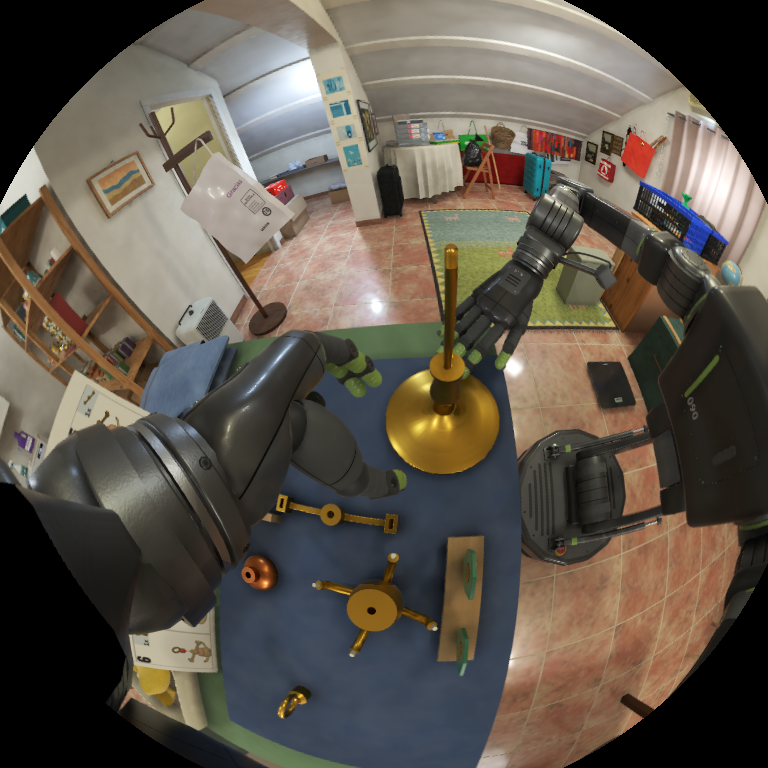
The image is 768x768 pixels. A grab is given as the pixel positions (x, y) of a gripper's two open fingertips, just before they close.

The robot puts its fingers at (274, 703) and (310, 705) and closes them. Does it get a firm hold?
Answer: Yes

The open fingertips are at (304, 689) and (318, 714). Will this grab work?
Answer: No

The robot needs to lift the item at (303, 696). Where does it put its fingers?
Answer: [[282, 681], [301, 721]]

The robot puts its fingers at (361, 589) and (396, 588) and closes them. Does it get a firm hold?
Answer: No

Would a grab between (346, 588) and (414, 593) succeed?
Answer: Yes

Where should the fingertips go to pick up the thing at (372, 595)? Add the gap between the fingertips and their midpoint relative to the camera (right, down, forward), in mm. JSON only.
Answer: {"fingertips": [[345, 586], [412, 586]], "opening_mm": 74, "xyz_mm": [-6, 219, 213]}

